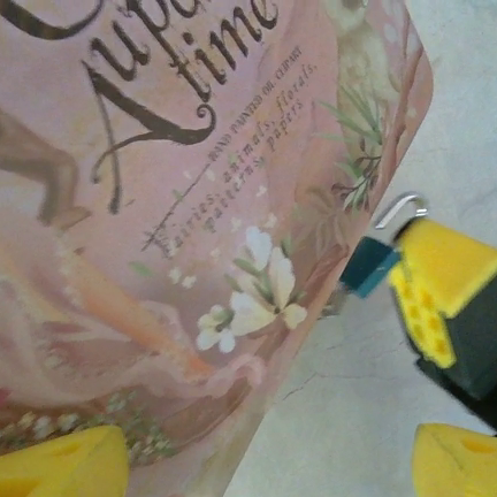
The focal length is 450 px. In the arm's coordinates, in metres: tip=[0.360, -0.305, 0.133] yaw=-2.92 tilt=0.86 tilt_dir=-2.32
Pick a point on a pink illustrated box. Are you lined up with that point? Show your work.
Pink illustrated box: at (134, 229)
Where the gripper would land if lowered straight down: (196, 420)
Error right in the image: about -0.017 m
Error up in the image: about 0.046 m
Image right, in the arm's axes = (cos(yaw), sin(yaw)) = (cos(-2.92), sin(-2.92)) = (-0.976, -0.220)
Image up, in the arm's axes = (-sin(yaw), cos(yaw)) = (0.220, -0.976)
Move = error right * image right + error up * image up = -0.017 * (-0.976, -0.220) + 0.046 * (0.220, -0.976) = (0.027, -0.041) m
New position = tip + move = (0.360, -0.305) + (0.027, -0.041) = (0.387, -0.346) m
Length of the move = sqrt(0.027^2 + (-0.041)^2) = 0.049 m
Lined up (within 0.02 m)? 0.049 >= 0.02, so no
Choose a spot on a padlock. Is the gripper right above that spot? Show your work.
Padlock: at (369, 267)
Where the gripper would land if lowered straight down: (196, 420)
Error right in the image: about 0.103 m
Error up in the image: about 0.038 m
Image right, in the arm's axes = (cos(yaw), sin(yaw)) = (cos(-2.92), sin(-2.92)) = (-0.976, -0.220)
Image up, in the arm's axes = (-sin(yaw), cos(yaw)) = (0.220, -0.976)
Move = error right * image right + error up * image up = 0.103 * (-0.976, -0.220) + 0.038 * (0.220, -0.976) = (-0.092, -0.060) m
New position = tip + move = (0.360, -0.305) + (-0.092, -0.060) = (0.268, -0.365) m
Length of the move = sqrt((-0.092)^2 + (-0.060)^2) = 0.110 m
Lined up (within 0.02 m)? 0.110 >= 0.02, so no
